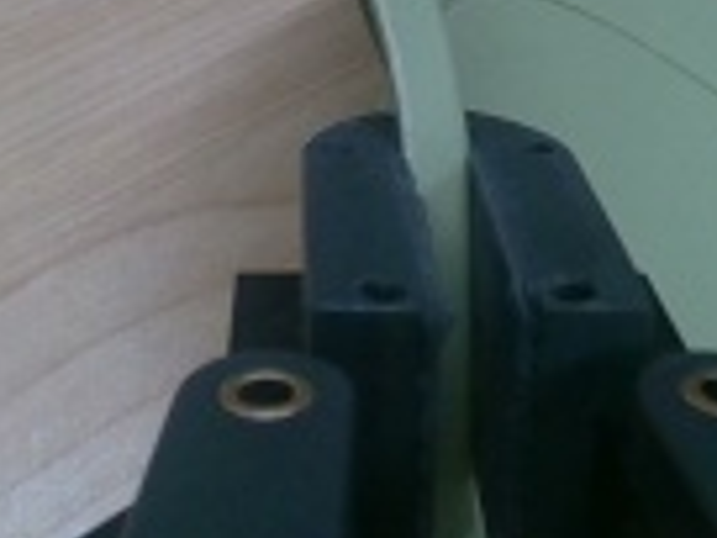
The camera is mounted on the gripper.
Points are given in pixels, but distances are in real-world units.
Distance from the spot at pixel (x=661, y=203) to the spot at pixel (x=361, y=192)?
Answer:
about 8.7 centimetres
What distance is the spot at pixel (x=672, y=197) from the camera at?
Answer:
about 17.1 centimetres
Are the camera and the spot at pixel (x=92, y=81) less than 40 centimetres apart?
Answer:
yes
